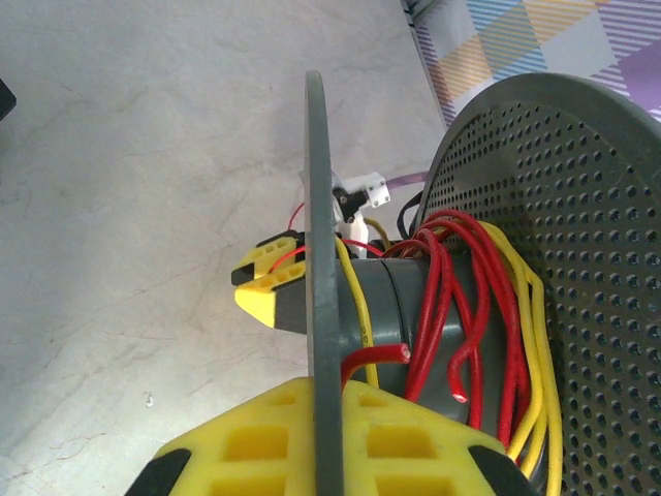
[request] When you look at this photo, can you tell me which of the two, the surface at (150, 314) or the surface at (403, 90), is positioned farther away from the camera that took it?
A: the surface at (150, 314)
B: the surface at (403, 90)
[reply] B
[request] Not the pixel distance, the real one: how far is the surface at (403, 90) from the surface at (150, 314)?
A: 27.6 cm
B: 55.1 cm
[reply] B
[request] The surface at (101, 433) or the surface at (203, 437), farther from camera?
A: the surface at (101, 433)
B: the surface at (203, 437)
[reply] A
